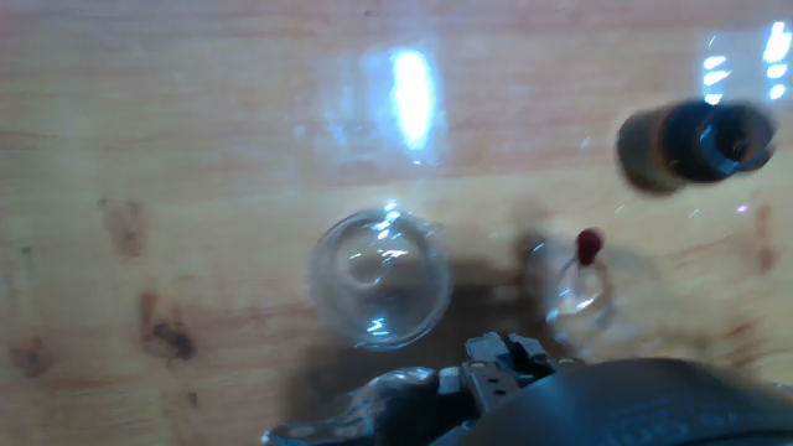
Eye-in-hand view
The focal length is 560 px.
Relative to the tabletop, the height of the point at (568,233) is 0 mm.
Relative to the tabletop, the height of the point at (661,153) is 67 mm.
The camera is 408 mm above the tabletop.
